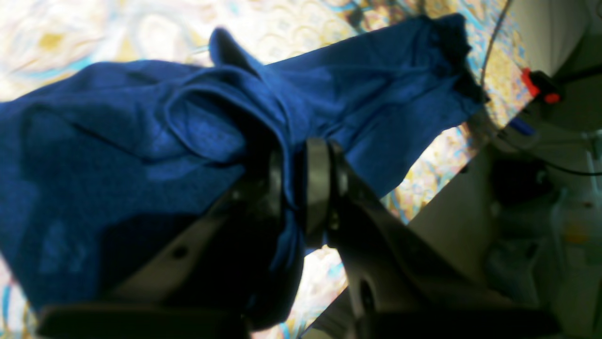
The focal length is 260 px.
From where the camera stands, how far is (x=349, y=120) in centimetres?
22.5

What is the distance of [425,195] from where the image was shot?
307 millimetres

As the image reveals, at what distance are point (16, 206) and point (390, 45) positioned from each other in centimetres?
32.6

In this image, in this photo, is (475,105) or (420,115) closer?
(420,115)

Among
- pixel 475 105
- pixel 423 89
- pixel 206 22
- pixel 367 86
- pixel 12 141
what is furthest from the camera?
pixel 475 105

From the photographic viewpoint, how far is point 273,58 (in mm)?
219

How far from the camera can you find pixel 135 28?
0.169m

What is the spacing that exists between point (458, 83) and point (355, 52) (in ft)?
0.522

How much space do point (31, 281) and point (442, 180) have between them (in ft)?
1.210

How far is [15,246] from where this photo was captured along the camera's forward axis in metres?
0.116

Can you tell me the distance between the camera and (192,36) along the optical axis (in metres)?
0.186

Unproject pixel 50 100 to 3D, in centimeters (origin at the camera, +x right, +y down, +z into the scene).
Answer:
(-12.7, -3.6, 12.5)

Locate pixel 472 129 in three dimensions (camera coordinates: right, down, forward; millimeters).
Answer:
(242, -63, 369)

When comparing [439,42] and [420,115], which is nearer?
[420,115]

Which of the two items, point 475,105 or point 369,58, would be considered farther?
point 475,105

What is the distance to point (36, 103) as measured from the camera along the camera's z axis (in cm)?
12.3

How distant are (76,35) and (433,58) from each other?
1.143 ft

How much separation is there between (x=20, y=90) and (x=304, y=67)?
18.4 centimetres

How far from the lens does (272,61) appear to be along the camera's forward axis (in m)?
0.219

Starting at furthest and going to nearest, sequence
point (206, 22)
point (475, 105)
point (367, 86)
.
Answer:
point (475, 105), point (367, 86), point (206, 22)

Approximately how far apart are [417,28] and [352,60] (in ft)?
0.431

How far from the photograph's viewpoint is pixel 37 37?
0.471 ft

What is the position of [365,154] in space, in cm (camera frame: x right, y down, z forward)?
(5.1, -1.6, 21.9)
